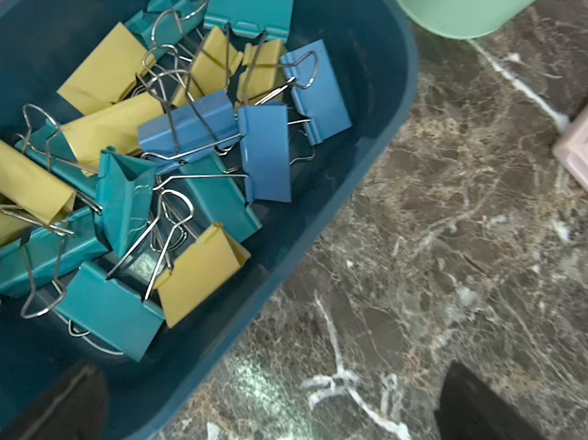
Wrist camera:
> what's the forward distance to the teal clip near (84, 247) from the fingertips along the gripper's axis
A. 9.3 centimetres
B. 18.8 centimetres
A
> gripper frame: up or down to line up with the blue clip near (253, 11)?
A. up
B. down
A
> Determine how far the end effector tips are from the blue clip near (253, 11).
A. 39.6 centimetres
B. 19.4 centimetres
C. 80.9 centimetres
B
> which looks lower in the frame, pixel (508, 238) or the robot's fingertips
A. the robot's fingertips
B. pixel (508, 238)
A
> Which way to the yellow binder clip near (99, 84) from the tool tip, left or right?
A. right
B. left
B
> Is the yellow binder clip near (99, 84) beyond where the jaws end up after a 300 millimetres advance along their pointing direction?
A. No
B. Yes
A
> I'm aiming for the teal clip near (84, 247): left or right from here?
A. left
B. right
A
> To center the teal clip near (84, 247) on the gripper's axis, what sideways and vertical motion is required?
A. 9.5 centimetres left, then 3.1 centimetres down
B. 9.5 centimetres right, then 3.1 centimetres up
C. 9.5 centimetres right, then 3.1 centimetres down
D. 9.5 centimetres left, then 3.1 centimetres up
A
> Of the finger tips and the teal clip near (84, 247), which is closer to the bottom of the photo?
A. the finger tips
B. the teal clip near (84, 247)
A
